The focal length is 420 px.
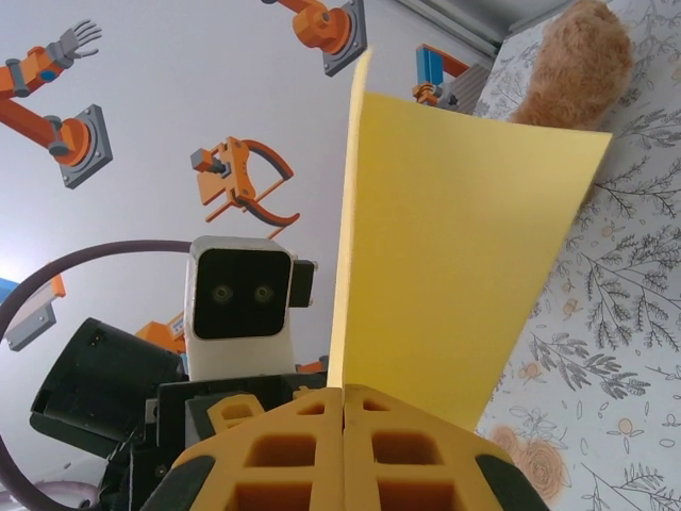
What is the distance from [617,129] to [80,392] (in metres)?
0.45

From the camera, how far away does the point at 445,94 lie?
70.0 cm

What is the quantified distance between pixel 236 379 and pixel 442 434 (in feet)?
0.43

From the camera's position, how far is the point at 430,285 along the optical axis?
0.386 ft

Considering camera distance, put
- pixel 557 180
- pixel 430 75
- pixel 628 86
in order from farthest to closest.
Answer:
pixel 430 75, pixel 628 86, pixel 557 180

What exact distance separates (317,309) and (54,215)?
1.366 ft

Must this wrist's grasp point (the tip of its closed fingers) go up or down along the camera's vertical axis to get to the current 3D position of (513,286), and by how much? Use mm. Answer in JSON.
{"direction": "up", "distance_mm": 25}

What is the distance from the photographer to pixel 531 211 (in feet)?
0.35

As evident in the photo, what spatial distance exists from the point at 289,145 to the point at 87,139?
28.7cm

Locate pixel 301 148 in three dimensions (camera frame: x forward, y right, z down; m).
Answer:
(0.659, -0.063, -0.167)

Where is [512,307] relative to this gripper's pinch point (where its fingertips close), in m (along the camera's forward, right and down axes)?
(0.020, 0.046, -0.020)

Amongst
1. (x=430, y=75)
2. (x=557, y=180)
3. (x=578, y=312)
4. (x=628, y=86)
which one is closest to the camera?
(x=557, y=180)

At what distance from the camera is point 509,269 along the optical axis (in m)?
0.11

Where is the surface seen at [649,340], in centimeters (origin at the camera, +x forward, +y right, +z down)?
(27.6, 20.5, 5.7)

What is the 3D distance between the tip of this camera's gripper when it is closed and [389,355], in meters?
0.03

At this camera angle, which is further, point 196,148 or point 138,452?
point 196,148

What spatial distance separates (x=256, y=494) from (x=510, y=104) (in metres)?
0.58

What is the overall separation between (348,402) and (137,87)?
644mm

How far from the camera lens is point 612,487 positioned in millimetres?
266

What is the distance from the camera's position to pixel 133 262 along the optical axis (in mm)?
614

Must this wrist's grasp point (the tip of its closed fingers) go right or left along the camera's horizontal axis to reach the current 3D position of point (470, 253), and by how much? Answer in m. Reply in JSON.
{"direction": "right", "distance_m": 0.035}

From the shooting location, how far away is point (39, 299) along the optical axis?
59.1 centimetres

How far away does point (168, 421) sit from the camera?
6.56 inches

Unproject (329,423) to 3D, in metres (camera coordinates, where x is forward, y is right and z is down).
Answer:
(0.074, -0.002, 0.030)

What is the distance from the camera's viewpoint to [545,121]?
31.7 centimetres

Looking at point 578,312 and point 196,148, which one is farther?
point 196,148

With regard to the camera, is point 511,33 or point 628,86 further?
point 511,33
